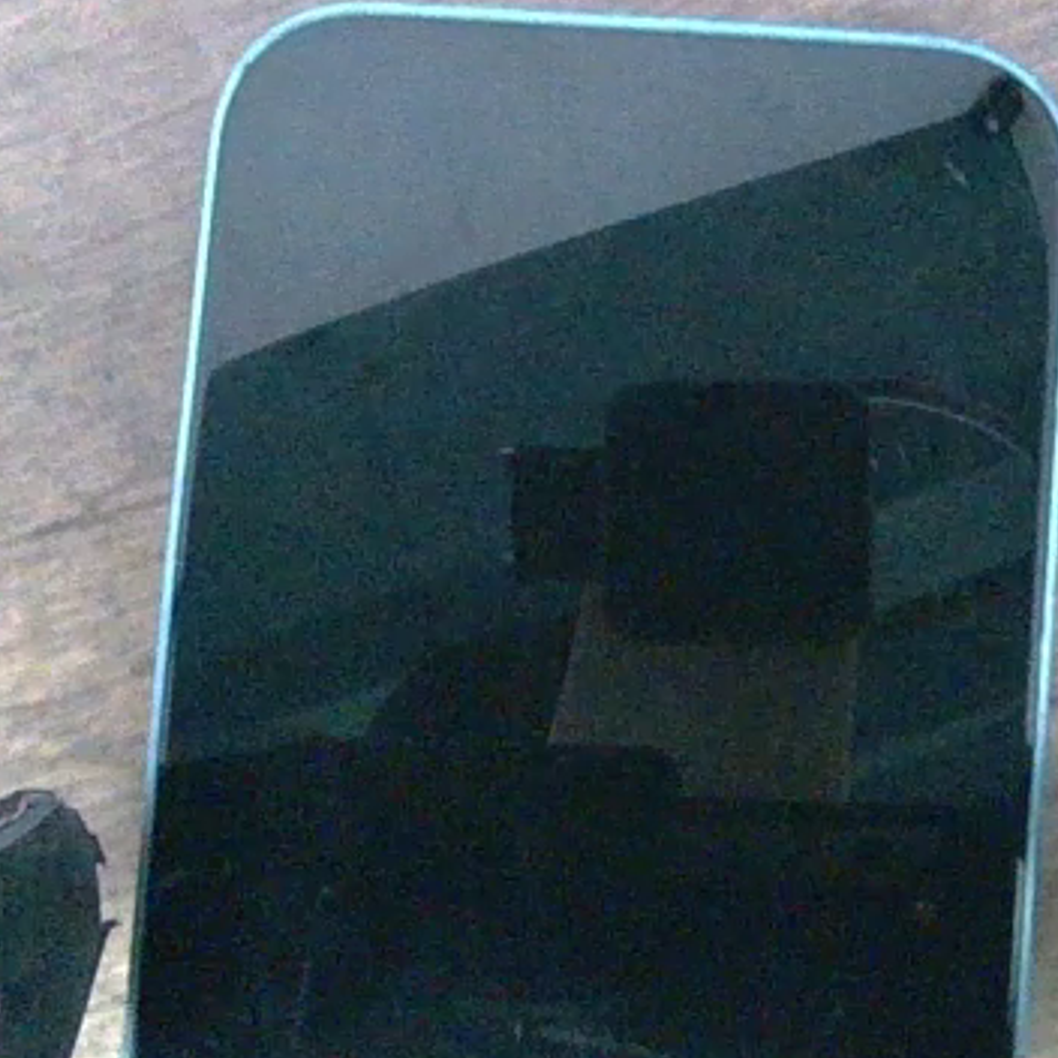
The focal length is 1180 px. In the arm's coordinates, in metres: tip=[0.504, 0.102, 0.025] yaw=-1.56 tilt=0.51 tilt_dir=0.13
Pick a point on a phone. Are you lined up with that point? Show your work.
Phone: pixel (611, 614)
Going straight down, the gripper lands at: (642, 868)
Offset right in the picture ≈ -0.002 m
Offset up in the picture ≈ 0.021 m
Picture right, in the arm's axes = (cos(yaw), sin(yaw)) = (cos(-1.56), sin(-1.56)) = (0.011, -1.000)
Picture up, in the arm's axes = (-sin(yaw), cos(yaw)) = (1.000, 0.011)
Move = offset right × picture right + offset up × picture up = -0.002 × (0.011, -1.000) + 0.021 × (1.000, 0.011) = (0.021, 0.002) m
New position = tip + move = (0.504, 0.102) + (0.021, 0.002) = (0.525, 0.104) m
Distance to move = √(0.021² + 0.002²) = 0.021 m
Lined up (within 0.02 m)? 0.021 ≥ 0.02, so no
